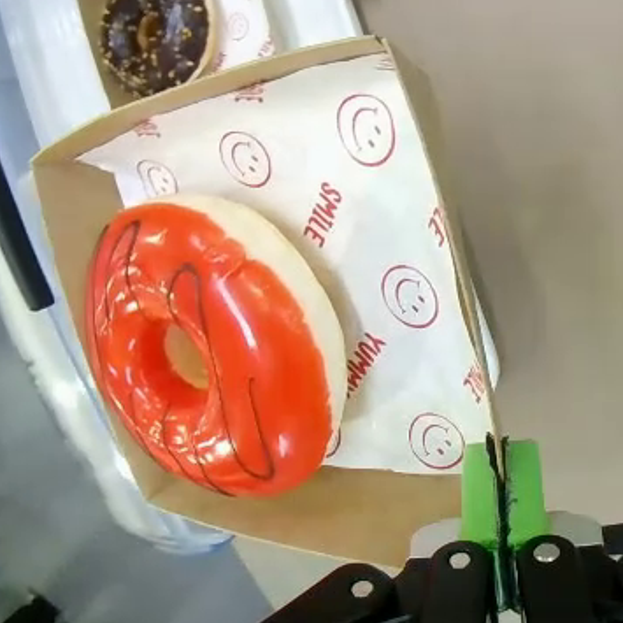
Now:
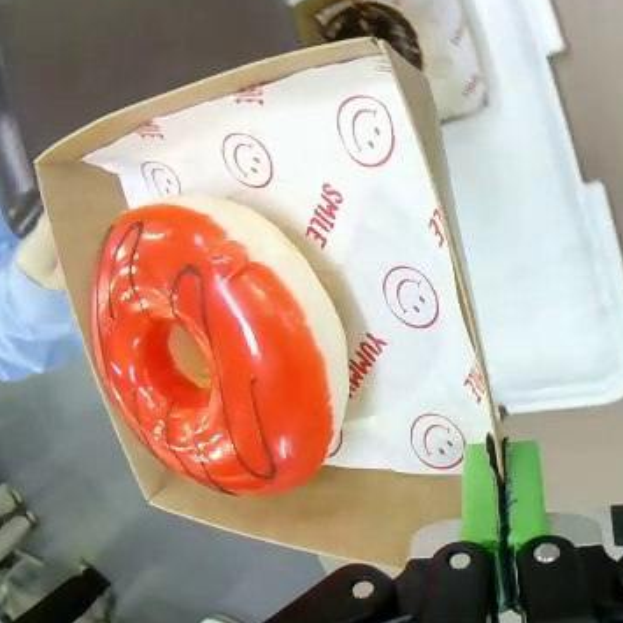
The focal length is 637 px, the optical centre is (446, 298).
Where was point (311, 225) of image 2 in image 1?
moved
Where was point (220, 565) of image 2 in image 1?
[161, 590]
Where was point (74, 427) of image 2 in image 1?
[8, 454]
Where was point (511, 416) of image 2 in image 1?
hidden
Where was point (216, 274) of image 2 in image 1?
moved
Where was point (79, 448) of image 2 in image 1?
[15, 475]
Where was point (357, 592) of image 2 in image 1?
on the gripper
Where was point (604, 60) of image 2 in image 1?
out of view
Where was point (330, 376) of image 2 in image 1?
moved
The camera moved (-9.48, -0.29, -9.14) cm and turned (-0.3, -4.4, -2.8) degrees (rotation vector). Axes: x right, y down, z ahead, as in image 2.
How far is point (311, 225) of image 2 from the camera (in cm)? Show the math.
In image 1: it moved, so can't triangulate
Depth by eye ≈ 17.3 cm
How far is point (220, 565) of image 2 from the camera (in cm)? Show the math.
In image 1: (161, 590)
Lens distortion: too large to triangulate
Depth by eye ≈ 258.9 cm
